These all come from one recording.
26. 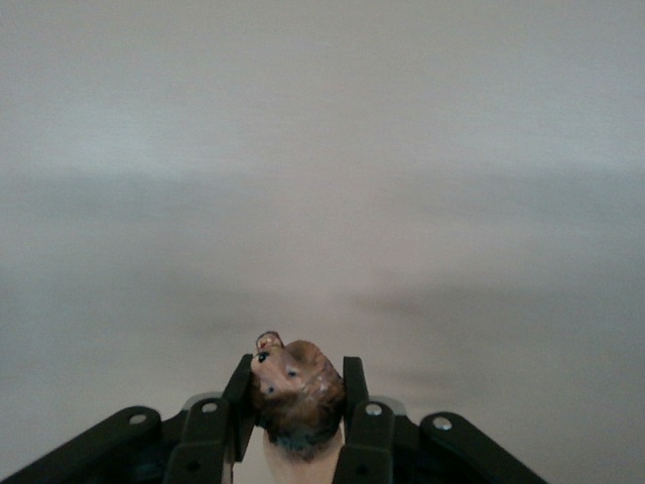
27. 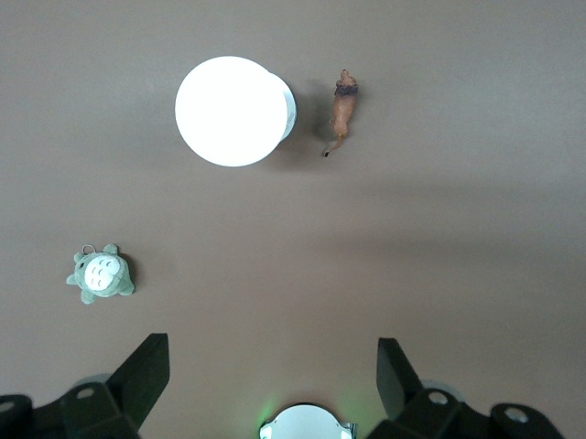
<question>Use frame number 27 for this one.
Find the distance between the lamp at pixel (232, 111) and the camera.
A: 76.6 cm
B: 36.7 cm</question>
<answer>B</answer>
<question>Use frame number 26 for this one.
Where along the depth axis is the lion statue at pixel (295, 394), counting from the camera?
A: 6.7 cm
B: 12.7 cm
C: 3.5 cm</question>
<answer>B</answer>
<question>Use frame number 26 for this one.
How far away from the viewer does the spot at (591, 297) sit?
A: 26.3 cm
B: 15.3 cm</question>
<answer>A</answer>
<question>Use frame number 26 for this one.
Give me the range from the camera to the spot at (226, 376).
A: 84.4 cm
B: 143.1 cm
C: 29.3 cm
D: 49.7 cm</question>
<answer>C</answer>
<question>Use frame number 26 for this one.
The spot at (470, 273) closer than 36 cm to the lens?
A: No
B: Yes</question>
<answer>B</answer>
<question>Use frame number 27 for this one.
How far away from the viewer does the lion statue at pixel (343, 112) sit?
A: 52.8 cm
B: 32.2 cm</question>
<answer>A</answer>
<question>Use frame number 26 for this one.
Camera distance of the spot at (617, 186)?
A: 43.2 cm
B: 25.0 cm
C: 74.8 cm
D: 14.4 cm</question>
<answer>B</answer>
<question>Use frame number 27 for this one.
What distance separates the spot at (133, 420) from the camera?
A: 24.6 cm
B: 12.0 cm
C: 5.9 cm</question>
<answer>B</answer>
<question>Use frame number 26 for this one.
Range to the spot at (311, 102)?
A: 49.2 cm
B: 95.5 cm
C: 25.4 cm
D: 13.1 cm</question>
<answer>C</answer>
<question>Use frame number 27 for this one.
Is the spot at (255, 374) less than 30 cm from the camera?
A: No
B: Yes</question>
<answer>A</answer>
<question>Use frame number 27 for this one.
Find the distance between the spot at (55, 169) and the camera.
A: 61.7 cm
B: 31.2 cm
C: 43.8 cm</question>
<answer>A</answer>
